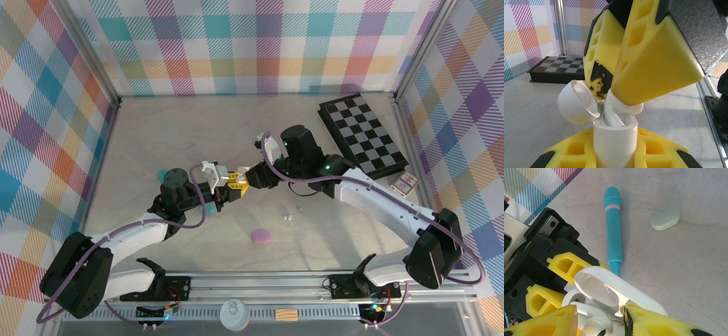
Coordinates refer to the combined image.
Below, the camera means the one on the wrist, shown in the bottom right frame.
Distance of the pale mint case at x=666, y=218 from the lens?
About 33 centimetres
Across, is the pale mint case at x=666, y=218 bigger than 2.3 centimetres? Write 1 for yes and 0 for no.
1
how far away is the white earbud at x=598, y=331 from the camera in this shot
About 9 centimetres
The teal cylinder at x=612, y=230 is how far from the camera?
About 37 centimetres
